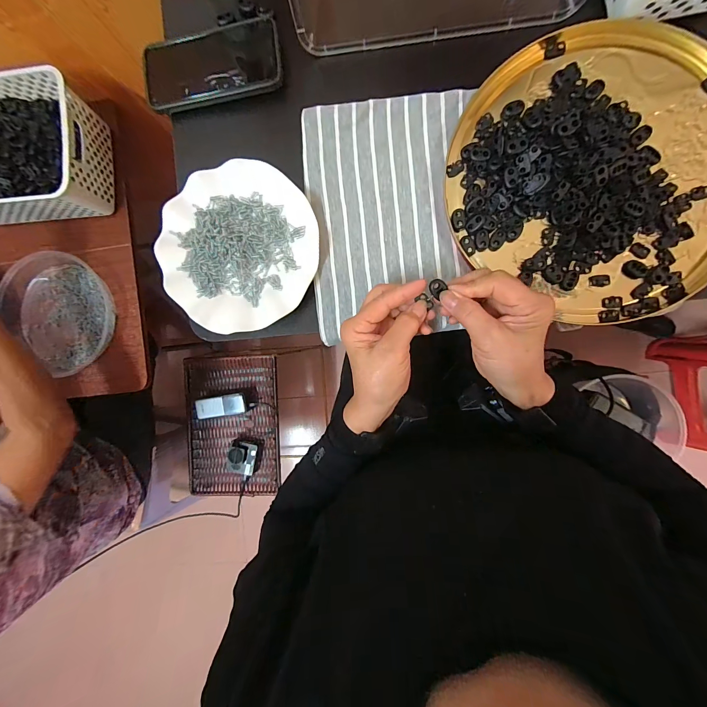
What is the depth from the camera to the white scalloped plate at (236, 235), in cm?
35.9
